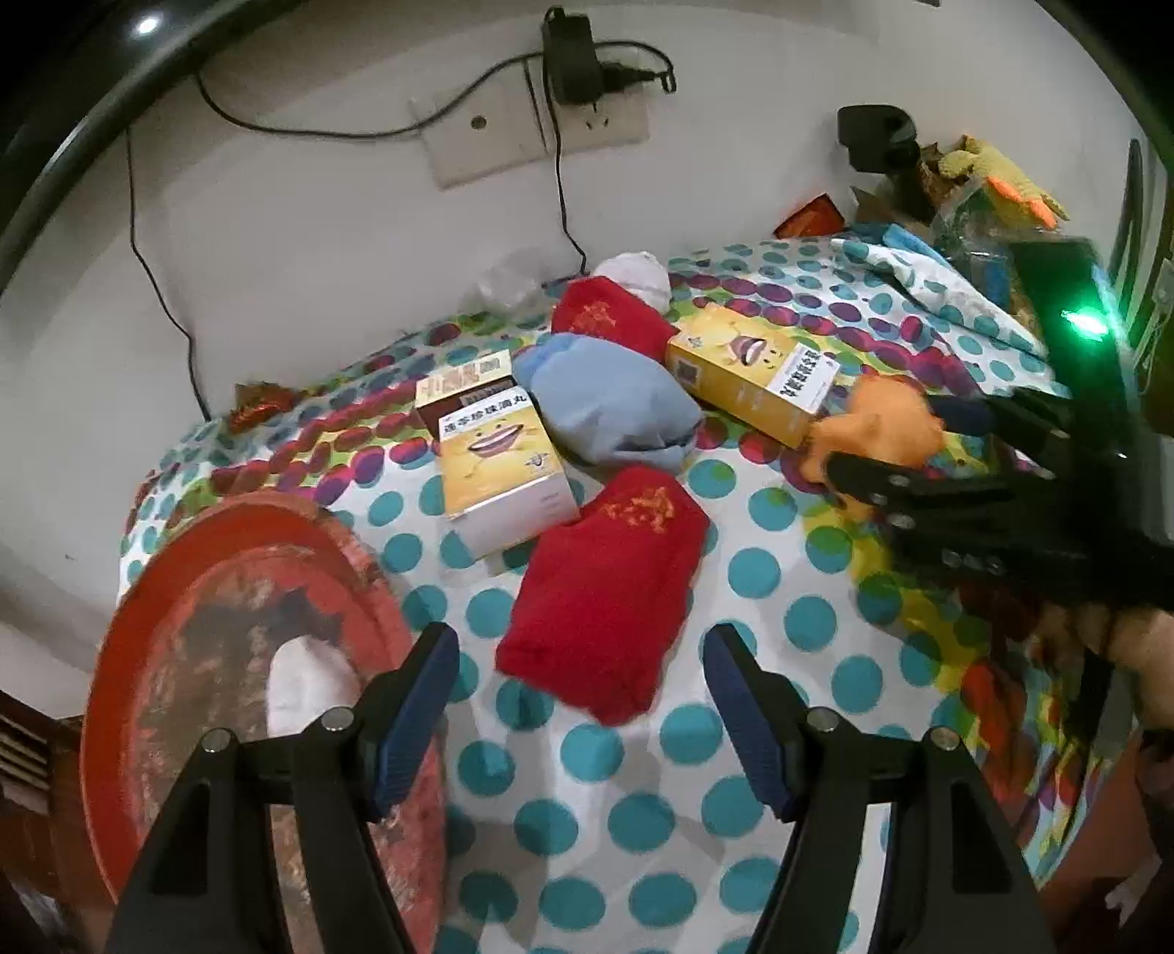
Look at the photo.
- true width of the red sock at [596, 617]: 6cm
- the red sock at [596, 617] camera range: 14cm
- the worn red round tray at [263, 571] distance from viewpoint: 23cm
